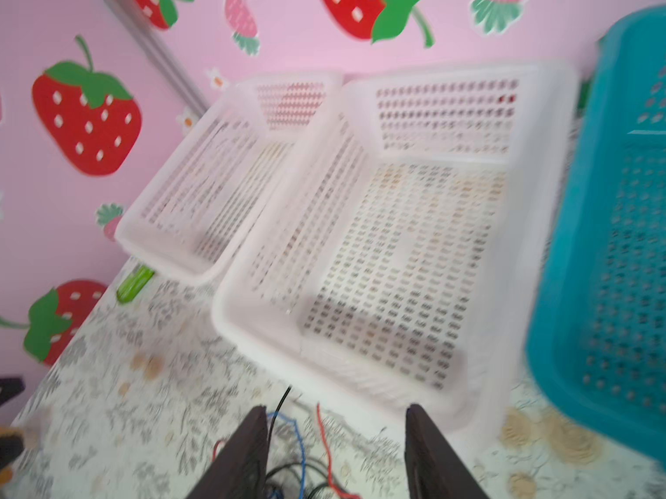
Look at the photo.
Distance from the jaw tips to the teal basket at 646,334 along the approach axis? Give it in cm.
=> 12.1 cm
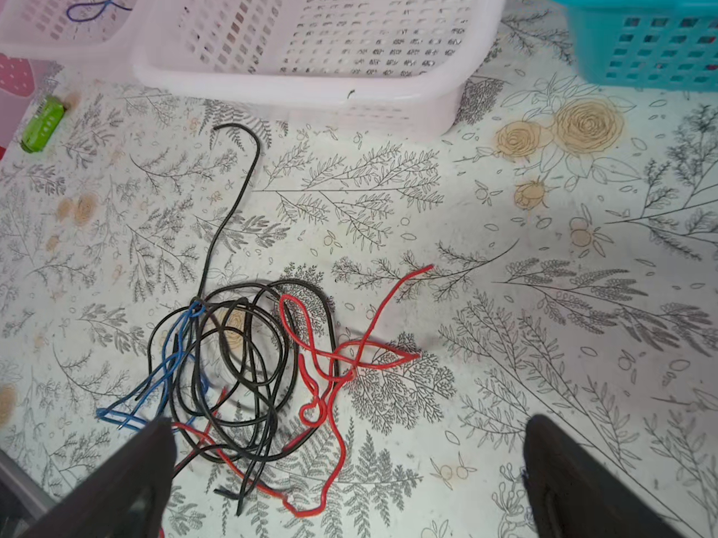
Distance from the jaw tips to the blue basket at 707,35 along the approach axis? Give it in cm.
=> 12.5 cm
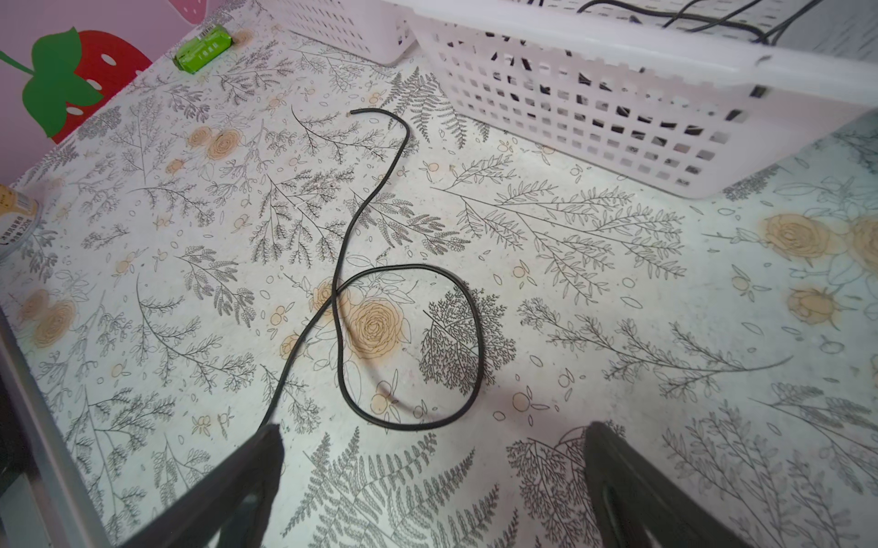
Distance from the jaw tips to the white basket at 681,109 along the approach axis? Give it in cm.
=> 8.6 cm
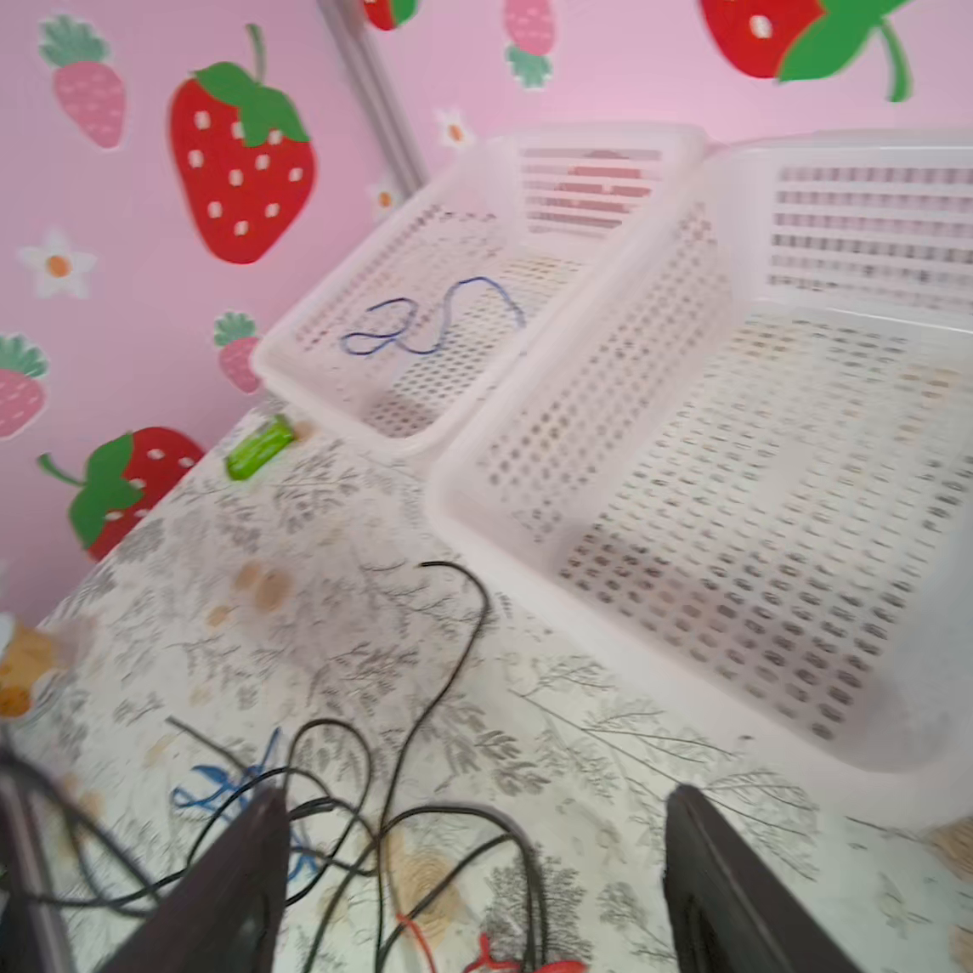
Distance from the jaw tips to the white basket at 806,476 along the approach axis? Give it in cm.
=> 25.3 cm
